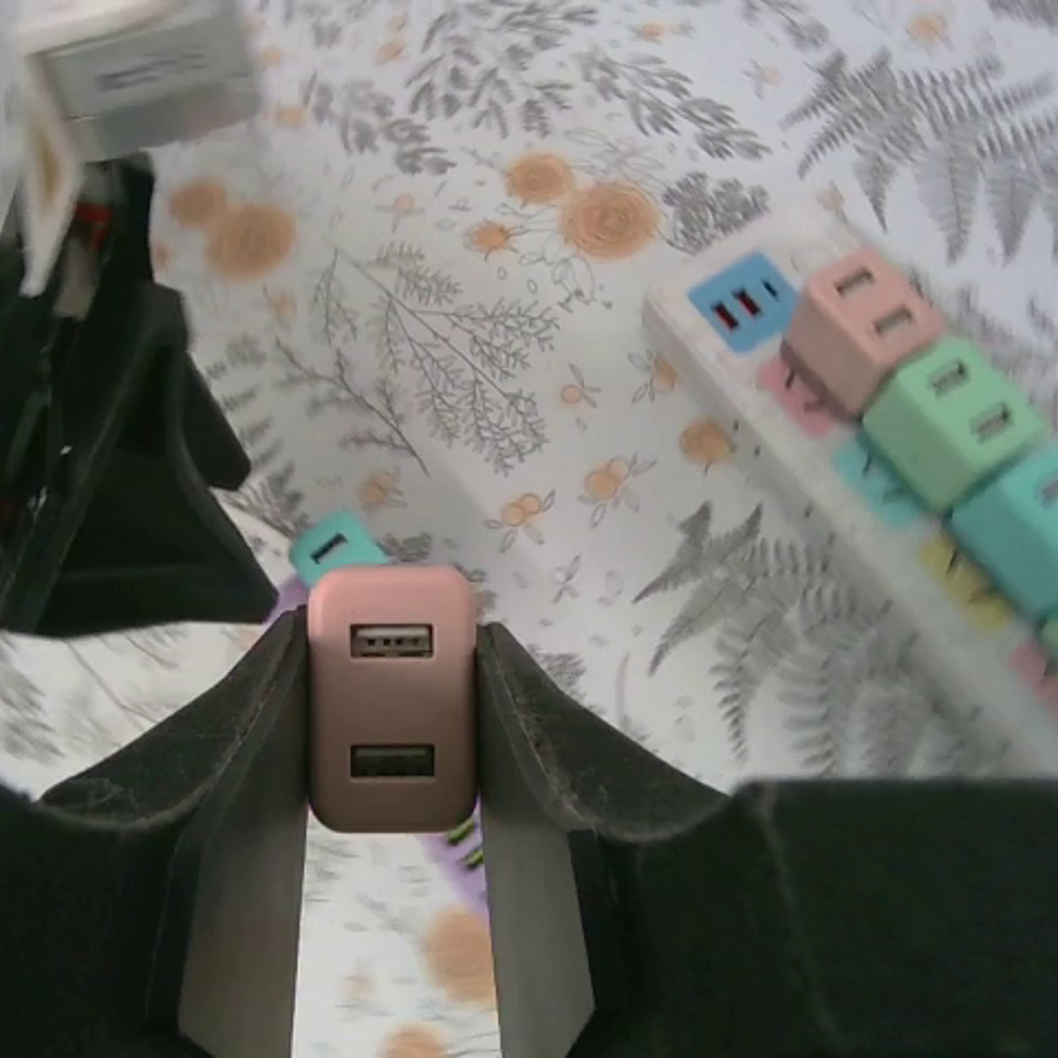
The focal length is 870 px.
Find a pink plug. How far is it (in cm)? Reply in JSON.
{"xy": [389, 761], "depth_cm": 13.0}
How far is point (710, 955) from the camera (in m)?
0.04
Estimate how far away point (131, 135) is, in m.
0.18
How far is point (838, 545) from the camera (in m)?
0.30
